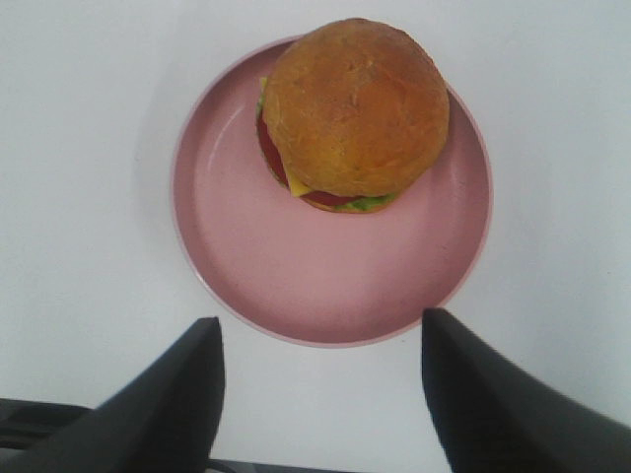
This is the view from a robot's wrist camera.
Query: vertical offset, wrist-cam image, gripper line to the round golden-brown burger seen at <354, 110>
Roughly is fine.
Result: Up by 3 cm
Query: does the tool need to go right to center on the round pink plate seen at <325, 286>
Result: Yes
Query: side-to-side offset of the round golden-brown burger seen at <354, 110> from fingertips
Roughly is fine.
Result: Right by 2 cm
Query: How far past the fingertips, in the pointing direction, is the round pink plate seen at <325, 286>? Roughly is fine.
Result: 19 cm
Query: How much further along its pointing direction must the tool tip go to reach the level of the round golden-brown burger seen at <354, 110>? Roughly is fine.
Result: 15 cm
